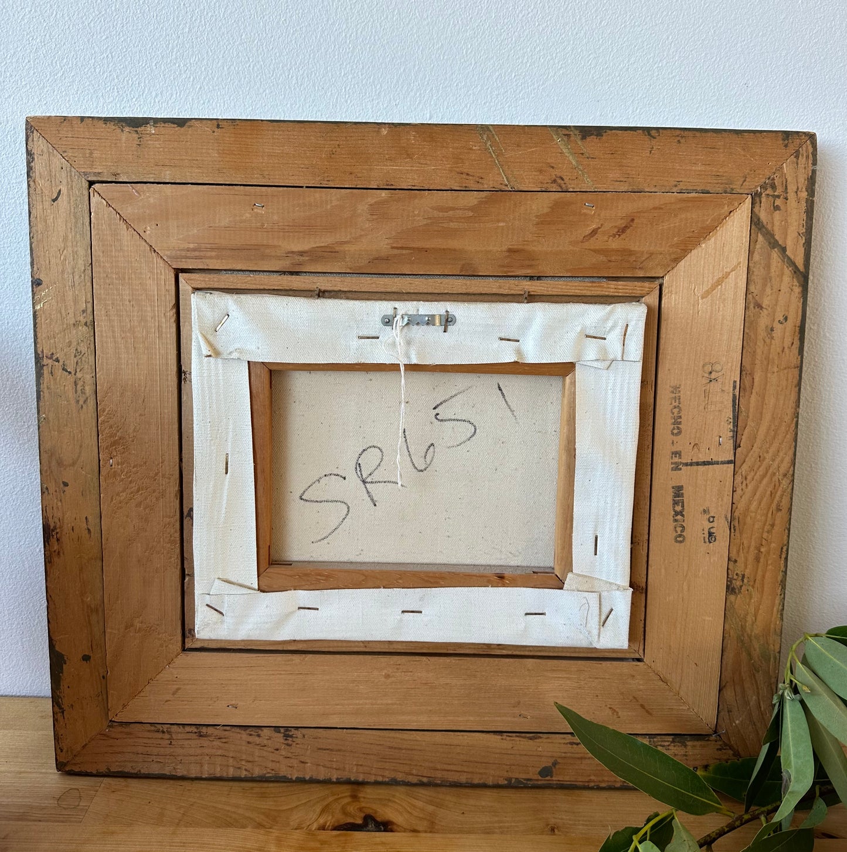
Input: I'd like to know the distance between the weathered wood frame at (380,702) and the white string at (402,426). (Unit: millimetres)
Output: 164 mm.
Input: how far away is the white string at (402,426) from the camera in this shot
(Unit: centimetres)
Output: 49.4 cm.
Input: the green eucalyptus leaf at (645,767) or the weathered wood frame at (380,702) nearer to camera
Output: The green eucalyptus leaf.
